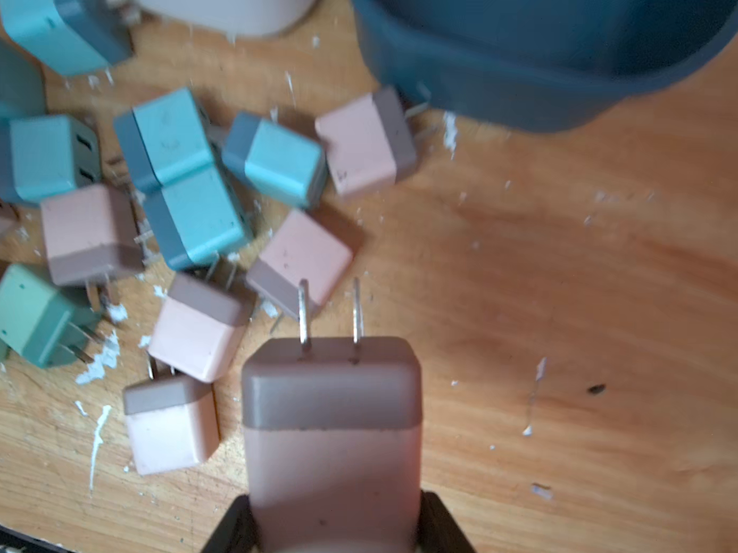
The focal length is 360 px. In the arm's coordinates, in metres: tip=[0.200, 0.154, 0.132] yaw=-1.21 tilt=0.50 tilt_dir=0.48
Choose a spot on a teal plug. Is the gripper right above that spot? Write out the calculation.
Teal plug: at (43, 318)
Where the gripper would land: (338, 513)
Gap right in the image ≈ -0.167 m
Gap up in the image ≈ 0.048 m
Image right, in the arm's axes = (cos(yaw), sin(yaw)) = (cos(-1.21), sin(-1.21)) = (0.353, -0.936)
Image up, in the arm's axes = (-sin(yaw), cos(yaw)) = (0.936, 0.353)
Move = gap right × image right + gap up × image up = -0.167 × (0.353, -0.936) + 0.048 × (0.936, 0.353) = (-0.014, 0.173) m
New position = tip + move = (0.200, 0.154) + (-0.014, 0.173) = (0.186, 0.327) m
Length of the move = √((-0.014)² + 0.173²) = 0.174 m
Lined up (within 0.02 m)? 0.174 ≥ 0.02, so no
